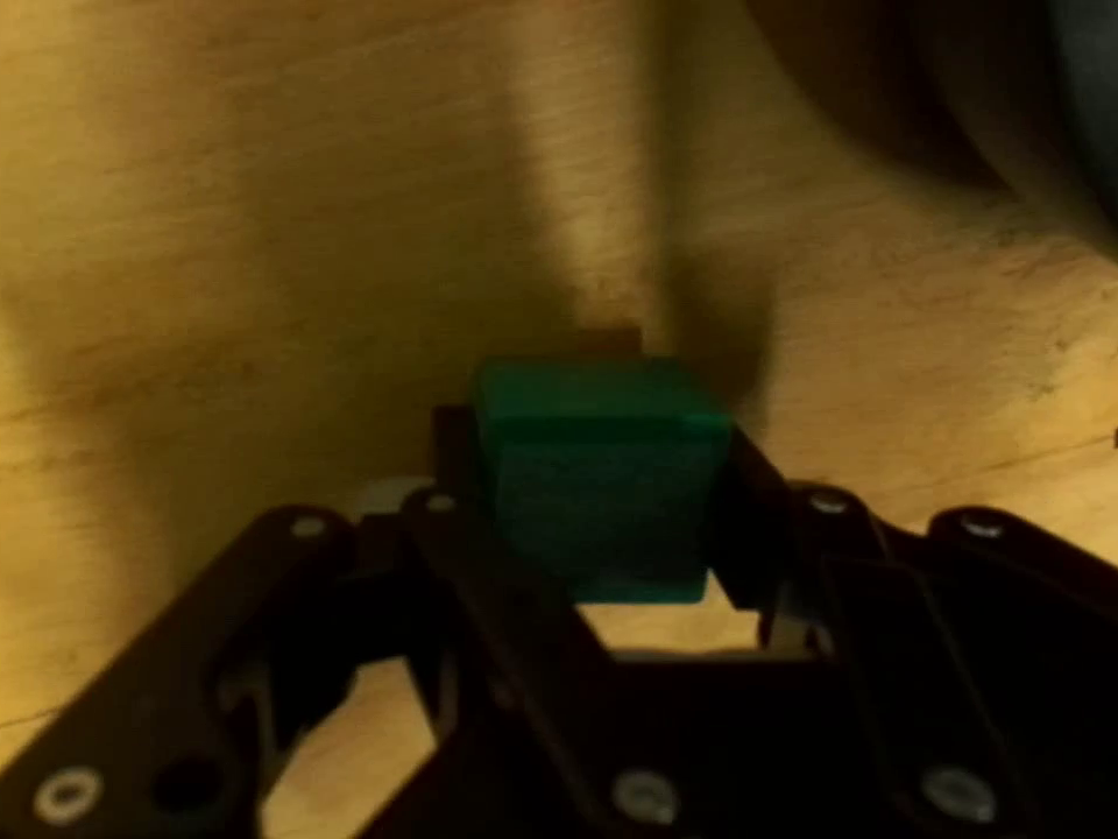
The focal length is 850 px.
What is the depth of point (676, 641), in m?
0.21
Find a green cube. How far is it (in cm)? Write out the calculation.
Location: (605, 402)
Edges: (605, 360), (605, 603)
Apparent size = 603 − 360 = 243 px
Actual size ≈ 4.7 cm
Distance = focal length × actual size / apparent size = 850 × 4.7 / 243 = 16.4 cm
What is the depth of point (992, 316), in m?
0.18
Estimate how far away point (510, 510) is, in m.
0.15
